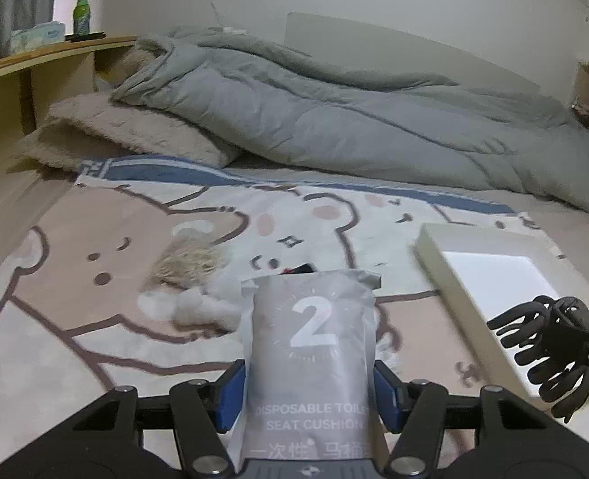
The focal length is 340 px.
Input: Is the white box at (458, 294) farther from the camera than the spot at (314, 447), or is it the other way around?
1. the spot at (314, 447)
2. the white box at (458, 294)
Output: 2
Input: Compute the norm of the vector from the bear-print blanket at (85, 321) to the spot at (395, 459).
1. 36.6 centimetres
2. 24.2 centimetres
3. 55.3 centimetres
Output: 1
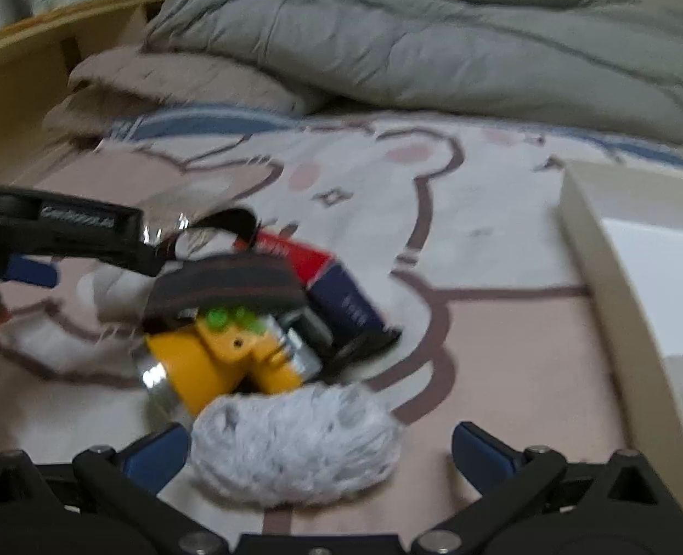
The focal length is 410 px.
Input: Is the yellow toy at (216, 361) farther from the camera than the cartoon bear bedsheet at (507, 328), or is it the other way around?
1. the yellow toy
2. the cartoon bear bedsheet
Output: 2
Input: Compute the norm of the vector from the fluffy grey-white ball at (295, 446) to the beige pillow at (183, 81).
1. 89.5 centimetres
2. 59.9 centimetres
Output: 2
